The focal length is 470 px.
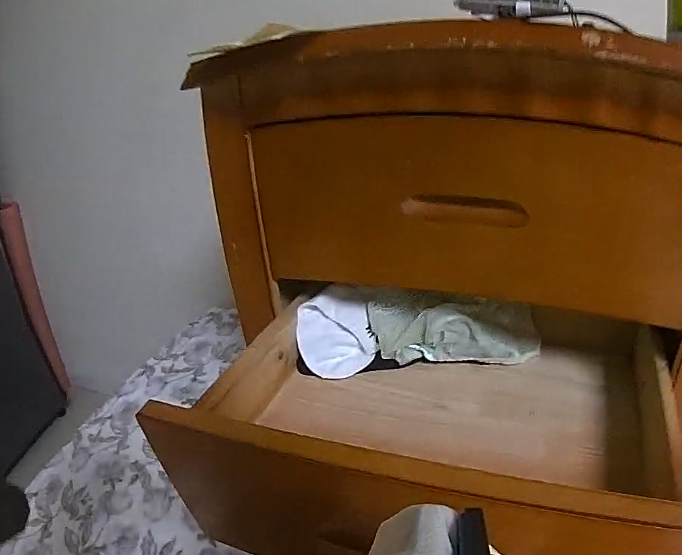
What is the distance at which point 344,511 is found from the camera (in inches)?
9.85

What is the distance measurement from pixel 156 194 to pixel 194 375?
47.9cm

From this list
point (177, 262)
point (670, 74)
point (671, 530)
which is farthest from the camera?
point (177, 262)

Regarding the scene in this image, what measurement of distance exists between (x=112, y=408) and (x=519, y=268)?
0.745 meters

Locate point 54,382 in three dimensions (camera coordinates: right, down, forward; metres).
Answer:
(-1.110, 0.303, 1.493)

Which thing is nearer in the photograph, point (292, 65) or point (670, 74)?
point (670, 74)

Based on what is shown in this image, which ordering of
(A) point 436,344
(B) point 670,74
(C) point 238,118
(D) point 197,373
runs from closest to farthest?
(B) point 670,74, (C) point 238,118, (A) point 436,344, (D) point 197,373

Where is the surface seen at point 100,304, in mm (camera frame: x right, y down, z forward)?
(-775, 36, 1348)

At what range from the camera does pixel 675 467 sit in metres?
0.220

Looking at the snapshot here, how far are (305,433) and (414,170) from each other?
0.240m

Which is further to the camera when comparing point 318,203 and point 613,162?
point 318,203

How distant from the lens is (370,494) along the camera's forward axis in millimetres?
233

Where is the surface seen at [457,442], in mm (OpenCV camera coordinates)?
(96, 137, 360)

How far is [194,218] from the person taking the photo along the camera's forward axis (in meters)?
1.022

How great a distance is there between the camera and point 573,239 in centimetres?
31.8

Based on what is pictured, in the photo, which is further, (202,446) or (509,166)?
(509,166)

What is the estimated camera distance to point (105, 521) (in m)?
0.531

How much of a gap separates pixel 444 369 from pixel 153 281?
0.955 m

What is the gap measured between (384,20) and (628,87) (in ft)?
1.699

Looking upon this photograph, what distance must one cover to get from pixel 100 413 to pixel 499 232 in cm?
76.0

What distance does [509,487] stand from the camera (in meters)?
0.199

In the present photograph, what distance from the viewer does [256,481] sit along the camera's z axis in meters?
0.275

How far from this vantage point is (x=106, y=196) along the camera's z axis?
3.713 ft
